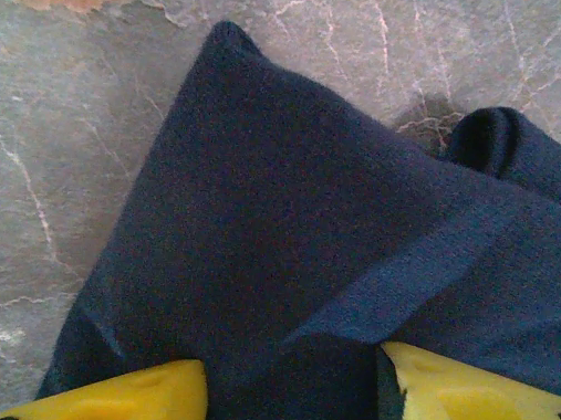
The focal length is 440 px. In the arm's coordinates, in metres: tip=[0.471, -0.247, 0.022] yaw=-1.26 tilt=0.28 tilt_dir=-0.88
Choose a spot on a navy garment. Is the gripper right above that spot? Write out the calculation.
Navy garment: at (295, 250)
Going straight down, the gripper lands at: (284, 366)
Gap right in the picture ~ 0.002 m
Gap up in the picture ~ 0.030 m
Picture right, in the arm's axes = (cos(yaw), sin(yaw)) = (cos(-1.26), sin(-1.26)) = (0.306, -0.952)
Picture up, in the arm's axes = (-sin(yaw), cos(yaw)) = (0.952, 0.306)
Move = gap right * picture right + gap up * picture up = 0.002 * (0.306, -0.952) + 0.030 * (0.952, 0.306) = (0.029, 0.007) m
Target = tip + move = (0.471, -0.247) + (0.029, 0.007) = (0.500, -0.240) m
Length of the move = sqrt(0.029**2 + 0.007**2) = 0.030 m
Lined up (within 0.02 m)? 0.030 >= 0.02, so no
